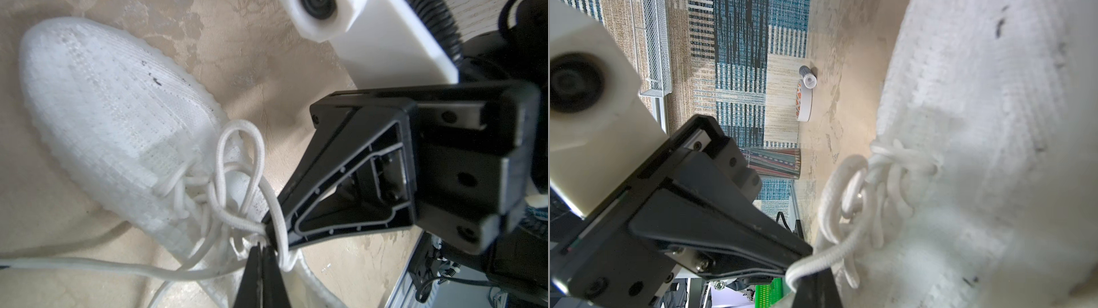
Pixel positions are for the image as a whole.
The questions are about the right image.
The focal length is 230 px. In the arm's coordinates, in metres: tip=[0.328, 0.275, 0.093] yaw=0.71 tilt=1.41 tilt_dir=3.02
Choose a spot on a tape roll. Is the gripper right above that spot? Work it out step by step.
Tape roll: at (805, 103)
Spot straight below the gripper: (855, 275)
Gap right in the picture ≈ -0.326 m
Gap up in the picture ≈ 0.272 m
Picture right, in the arm's axes = (cos(yaw), sin(yaw)) = (cos(0.71), sin(0.71)) = (0.758, 0.652)
Picture up, in the arm's axes = (-sin(yaw), cos(yaw)) = (-0.652, 0.758)
Move = gap right × picture right + gap up × picture up = -0.326 × (0.758, 0.652) + 0.272 × (-0.652, 0.758) = (-0.424, -0.006) m
Goal = tip + move = (0.328, 0.275) + (-0.424, -0.006) = (-0.096, 0.269) m
Distance to move = √((-0.424)² + (-0.006)²) = 0.424 m
Lined up (within 0.02 m)? 0.424 ≥ 0.02, so no
